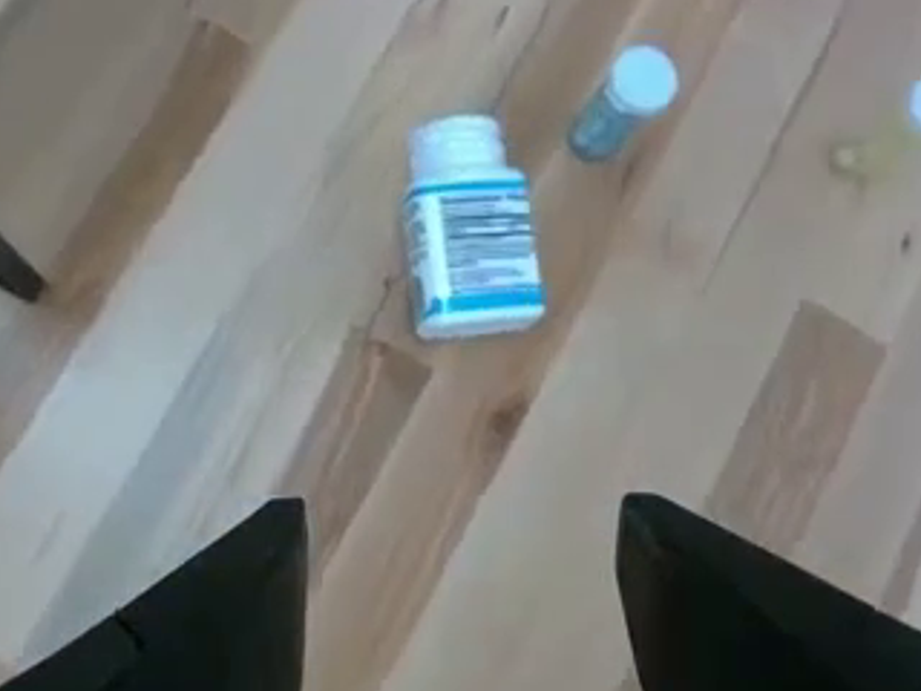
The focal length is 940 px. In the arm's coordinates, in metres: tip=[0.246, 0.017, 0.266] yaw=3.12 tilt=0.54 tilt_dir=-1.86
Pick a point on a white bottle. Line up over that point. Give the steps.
White bottle: at (473, 263)
Where the gripper would land: (301, 538)
Offset right in the image ≈ 0.063 m
Offset up in the image ≈ 0.105 m
Image right, in the arm's axes = (cos(yaw), sin(yaw)) = (cos(3.12), sin(3.12)) = (-1.000, 0.022)
Image up, in the arm's axes = (-sin(yaw), cos(yaw)) = (-0.022, -1.000)
Move = offset right × image right + offset up × image up = 0.063 × (-1.000, 0.022) + 0.105 × (-0.022, -1.000) = (-0.065, -0.104) m
Target = tip + move = (0.246, 0.017) + (-0.065, -0.104) = (0.181, -0.087) m
Length of the move = √((-0.065)² + (-0.104)²) = 0.123 m
Already lined up (within 0.02 m)? 0.123 ≥ 0.02, so no
